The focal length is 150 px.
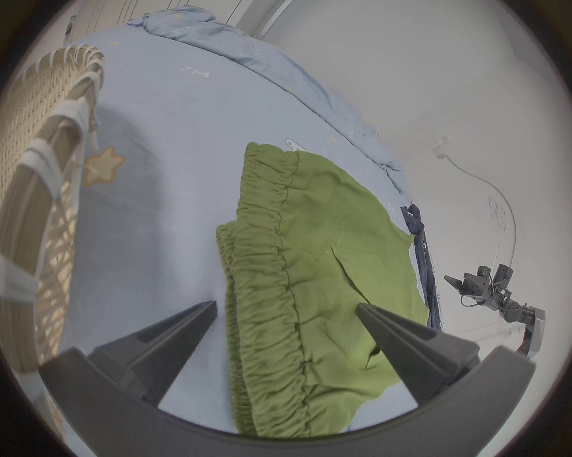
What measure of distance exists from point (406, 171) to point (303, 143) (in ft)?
4.47

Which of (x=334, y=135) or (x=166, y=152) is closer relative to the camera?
(x=166, y=152)

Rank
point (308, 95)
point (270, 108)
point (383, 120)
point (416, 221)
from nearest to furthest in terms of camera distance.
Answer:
1. point (270, 108)
2. point (308, 95)
3. point (416, 221)
4. point (383, 120)

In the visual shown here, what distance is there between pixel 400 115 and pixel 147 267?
201.7cm

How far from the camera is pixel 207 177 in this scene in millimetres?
116

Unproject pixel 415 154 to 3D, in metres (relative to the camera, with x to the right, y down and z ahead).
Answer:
(1.131, -0.647, 1.005)

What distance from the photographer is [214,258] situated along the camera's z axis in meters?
0.10

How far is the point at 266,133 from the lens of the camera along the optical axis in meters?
0.19

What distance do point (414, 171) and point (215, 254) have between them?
59.74 inches

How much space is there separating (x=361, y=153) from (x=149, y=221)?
624mm

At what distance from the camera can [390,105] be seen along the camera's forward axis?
1.05m

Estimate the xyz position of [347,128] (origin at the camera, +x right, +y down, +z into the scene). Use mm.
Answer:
(214, -348, 451)

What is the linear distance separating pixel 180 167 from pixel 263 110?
0.19m

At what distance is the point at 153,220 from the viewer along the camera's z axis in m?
0.08

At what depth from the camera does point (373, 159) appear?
22.95 inches

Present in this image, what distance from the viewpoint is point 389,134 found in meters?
1.34

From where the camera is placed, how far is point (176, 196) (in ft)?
0.32

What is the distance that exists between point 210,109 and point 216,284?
195 millimetres

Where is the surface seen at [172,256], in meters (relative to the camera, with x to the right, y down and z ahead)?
(-0.071, 0.017, 0.082)

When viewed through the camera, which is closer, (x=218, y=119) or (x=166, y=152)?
(x=166, y=152)

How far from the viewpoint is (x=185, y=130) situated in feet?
0.39

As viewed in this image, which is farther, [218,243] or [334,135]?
[334,135]

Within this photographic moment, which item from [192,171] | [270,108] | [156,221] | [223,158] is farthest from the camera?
[270,108]
